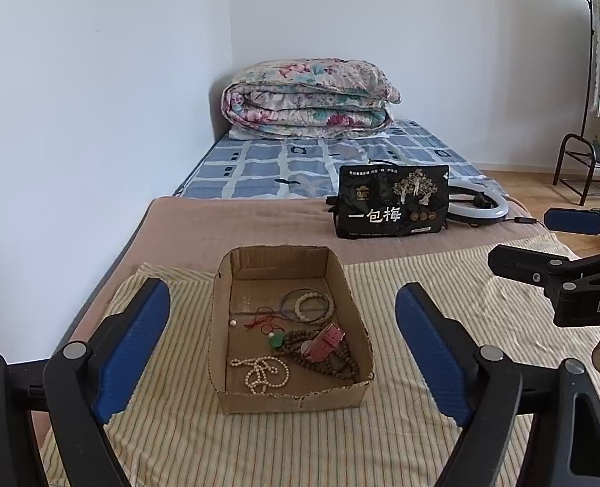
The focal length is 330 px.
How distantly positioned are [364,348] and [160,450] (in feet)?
0.840

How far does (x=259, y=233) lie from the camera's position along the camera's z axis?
0.667m

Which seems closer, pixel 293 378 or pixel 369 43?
pixel 293 378

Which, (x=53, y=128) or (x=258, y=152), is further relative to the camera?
(x=258, y=152)

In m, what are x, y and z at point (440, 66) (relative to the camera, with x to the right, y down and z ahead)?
(0.836, -0.985, 1.567)

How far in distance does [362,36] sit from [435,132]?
71.7 centimetres

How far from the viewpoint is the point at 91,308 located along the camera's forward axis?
44.4 cm

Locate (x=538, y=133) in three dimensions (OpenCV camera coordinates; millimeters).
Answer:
(1696, -685, 1758)

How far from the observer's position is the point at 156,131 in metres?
0.732

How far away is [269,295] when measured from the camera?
502 mm

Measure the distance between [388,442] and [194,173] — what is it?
942 mm

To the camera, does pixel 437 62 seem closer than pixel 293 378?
No

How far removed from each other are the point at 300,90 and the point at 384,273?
0.930 meters

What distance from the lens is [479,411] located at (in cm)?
6.4

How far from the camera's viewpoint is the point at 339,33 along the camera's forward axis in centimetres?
147.9

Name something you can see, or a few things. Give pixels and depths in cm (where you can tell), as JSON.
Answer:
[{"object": "pale bead bracelet", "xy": [312, 305]}, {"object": "shallow cardboard box", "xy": [355, 318], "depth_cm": 40.4}, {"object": "white pearl necklace", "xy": [260, 371]}, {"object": "red watch strap", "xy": [323, 339], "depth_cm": 35.9}, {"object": "black snack bag", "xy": [392, 209], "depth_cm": 63.3}, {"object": "folded floral quilt", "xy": [309, 100], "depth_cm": 123.3}]

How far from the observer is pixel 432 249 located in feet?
2.031

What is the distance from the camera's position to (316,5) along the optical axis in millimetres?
1391
